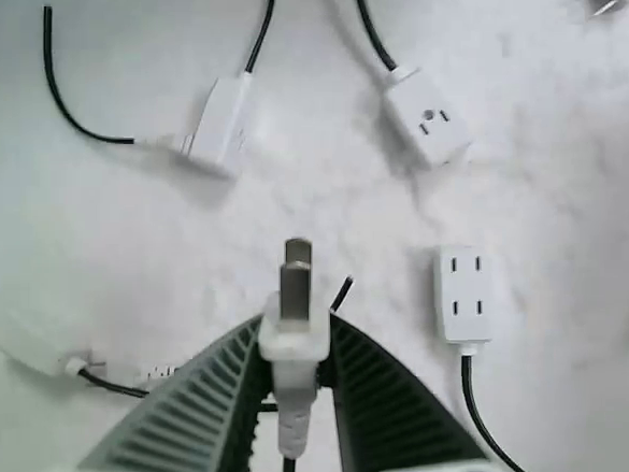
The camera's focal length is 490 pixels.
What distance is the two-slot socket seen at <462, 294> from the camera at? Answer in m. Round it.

Looks like 0.26 m.

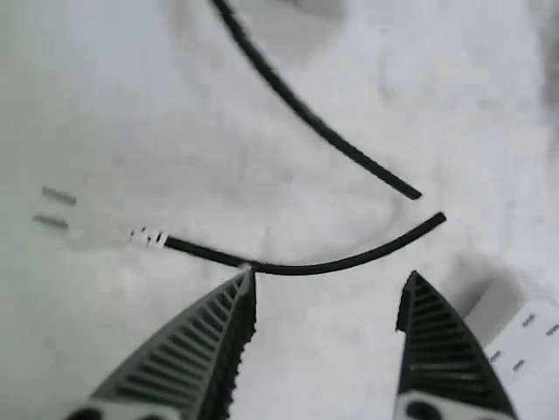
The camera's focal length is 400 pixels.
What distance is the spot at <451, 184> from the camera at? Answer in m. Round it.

Looks like 0.16 m.

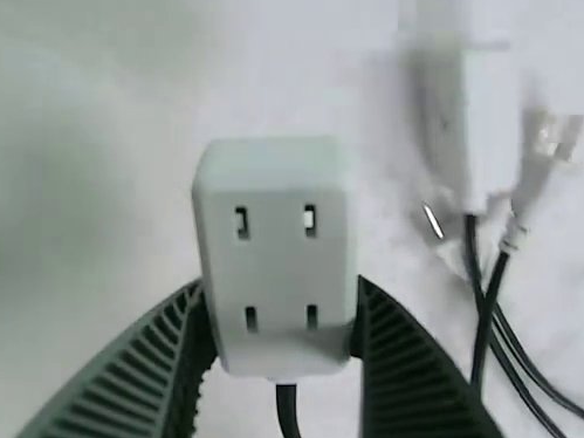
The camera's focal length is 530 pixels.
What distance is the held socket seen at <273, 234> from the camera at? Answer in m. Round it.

Looks like 0.10 m.

